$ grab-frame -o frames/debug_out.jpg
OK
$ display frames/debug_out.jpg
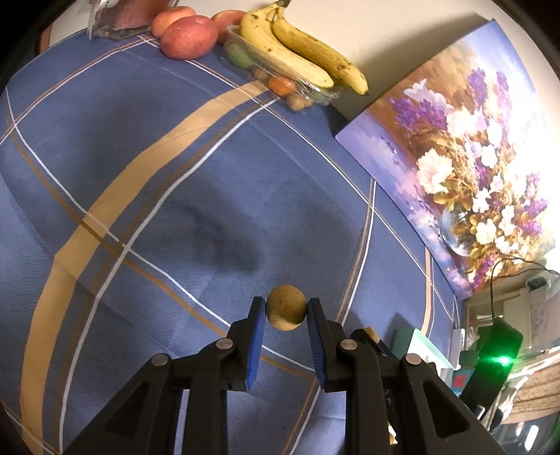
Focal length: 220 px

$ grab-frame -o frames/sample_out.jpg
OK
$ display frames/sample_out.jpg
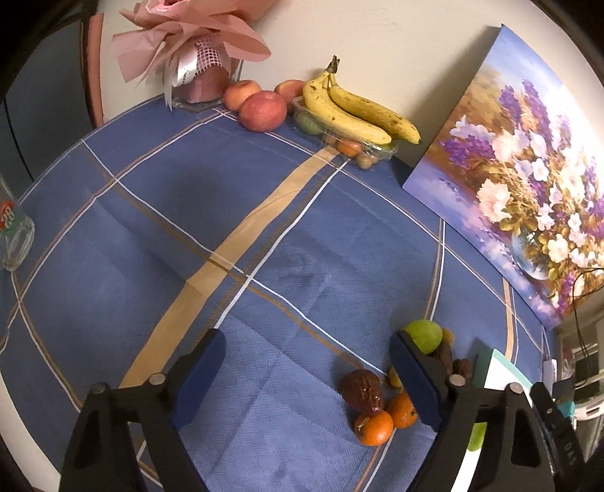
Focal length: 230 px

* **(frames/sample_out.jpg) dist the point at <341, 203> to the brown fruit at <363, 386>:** 219 mm
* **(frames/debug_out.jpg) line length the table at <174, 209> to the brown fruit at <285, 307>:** 107 mm
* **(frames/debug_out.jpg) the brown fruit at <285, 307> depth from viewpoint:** 114 mm
